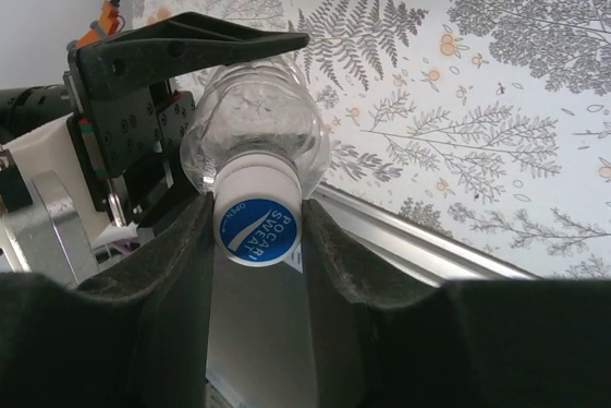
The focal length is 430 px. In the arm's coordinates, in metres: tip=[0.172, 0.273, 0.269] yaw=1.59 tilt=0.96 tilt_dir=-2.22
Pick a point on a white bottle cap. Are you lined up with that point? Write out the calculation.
White bottle cap: pixel (260, 230)
Where the gripper would land if it went straight down: (525, 97)
Gap right in the image: about 0.014 m (measured in the arm's xy plane; from this camera angle, the point appears left of the landing spot)
Gap up in the image: about 0.000 m
Image right, in the arm's axes = (cos(yaw), sin(yaw)) = (cos(1.59), sin(1.59)) = (-0.019, 1.000)
Image up, in the arm's axes = (-sin(yaw), cos(yaw)) = (-1.000, -0.019)
Move = gap right * image right + gap up * image up = 0.014 * (-0.019, 1.000) + 0.000 * (-1.000, -0.019) = (0.000, 0.014) m
Goal = tip + move = (0.172, 0.273) + (0.000, 0.014) = (0.172, 0.287) m
Distance to move = sqrt(0.000^2 + 0.014^2) = 0.014 m
Lined up (within 0.02 m)? 0.014 < 0.02, so yes
